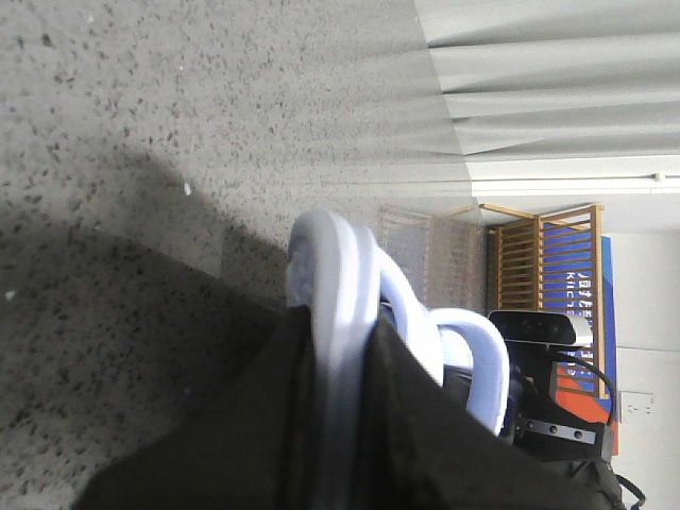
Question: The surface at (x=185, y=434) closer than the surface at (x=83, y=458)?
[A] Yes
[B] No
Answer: A

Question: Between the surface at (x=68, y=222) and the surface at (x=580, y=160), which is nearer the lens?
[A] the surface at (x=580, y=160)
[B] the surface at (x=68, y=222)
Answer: B

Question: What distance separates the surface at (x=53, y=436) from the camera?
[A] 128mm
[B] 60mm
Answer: A

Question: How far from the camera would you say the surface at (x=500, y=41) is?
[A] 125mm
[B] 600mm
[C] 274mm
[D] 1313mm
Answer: B

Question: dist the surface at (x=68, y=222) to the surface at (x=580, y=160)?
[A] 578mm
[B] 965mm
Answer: B

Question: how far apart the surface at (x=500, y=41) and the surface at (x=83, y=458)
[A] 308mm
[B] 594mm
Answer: B

